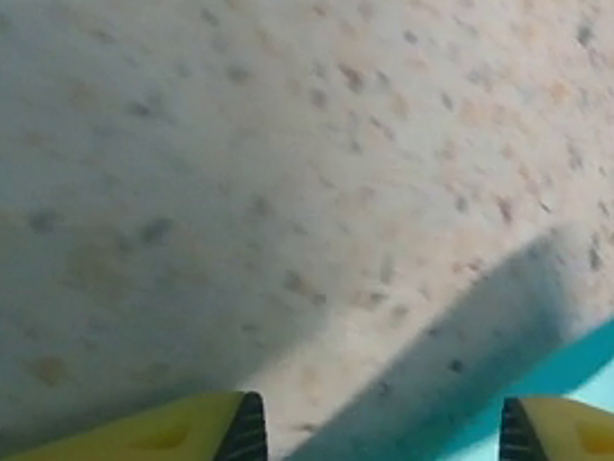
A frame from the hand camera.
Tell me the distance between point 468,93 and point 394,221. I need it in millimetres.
21 millimetres.
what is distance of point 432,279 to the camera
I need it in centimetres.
12.0 centimetres.
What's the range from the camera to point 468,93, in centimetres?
11.9 centimetres.
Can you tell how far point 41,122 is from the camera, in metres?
0.083 metres.
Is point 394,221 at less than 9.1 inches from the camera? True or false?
True.
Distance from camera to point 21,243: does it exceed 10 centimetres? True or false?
False.
